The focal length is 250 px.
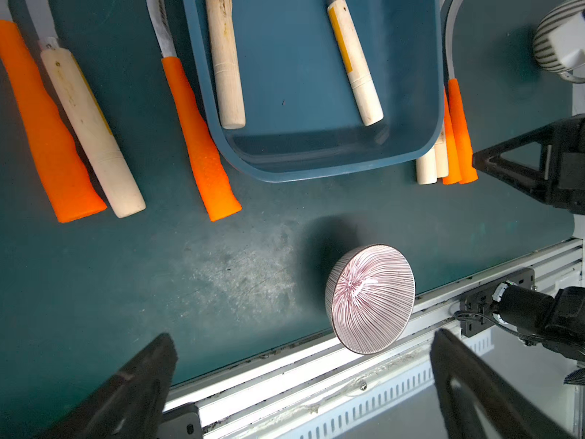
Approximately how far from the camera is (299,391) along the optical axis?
0.307m

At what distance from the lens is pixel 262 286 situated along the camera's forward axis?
10.99 inches

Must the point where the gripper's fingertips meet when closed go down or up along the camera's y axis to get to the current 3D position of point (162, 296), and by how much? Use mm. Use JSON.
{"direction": "down", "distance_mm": 21}

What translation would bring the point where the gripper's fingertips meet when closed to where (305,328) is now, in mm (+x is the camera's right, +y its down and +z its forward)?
(15, 77, 209)

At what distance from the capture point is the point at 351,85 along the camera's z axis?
0.943 ft

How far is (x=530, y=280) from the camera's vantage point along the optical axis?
466 mm

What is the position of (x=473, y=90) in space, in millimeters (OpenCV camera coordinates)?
(286, -190, 381)

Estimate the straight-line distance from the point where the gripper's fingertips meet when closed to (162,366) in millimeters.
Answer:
46

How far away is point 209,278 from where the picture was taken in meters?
0.256

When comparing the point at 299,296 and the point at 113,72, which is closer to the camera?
the point at 113,72

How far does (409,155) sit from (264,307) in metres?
0.219

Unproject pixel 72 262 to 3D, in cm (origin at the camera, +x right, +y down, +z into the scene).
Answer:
(-18.8, 3.4, 21.2)

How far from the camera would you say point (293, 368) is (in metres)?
0.300

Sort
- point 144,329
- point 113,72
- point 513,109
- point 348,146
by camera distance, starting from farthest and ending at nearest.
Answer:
point 513,109
point 348,146
point 144,329
point 113,72

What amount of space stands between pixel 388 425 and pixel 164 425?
31.3cm

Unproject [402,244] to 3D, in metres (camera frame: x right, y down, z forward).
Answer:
(0.158, 0.033, 0.353)

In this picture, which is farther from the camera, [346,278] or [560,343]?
[560,343]

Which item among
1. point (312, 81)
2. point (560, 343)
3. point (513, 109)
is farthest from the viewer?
point (513, 109)

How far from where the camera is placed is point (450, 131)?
1.129ft

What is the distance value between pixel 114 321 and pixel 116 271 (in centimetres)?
4.3

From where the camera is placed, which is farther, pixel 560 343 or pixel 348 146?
pixel 560 343

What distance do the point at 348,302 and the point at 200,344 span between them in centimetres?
17.3

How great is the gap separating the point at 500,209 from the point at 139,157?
55.3 cm

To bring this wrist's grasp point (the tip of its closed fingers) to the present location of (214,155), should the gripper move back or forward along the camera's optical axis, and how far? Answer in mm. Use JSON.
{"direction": "forward", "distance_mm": 136}

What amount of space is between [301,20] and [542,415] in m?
0.323

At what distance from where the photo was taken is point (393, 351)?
1.187 ft

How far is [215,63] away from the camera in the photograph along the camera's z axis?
0.224 meters
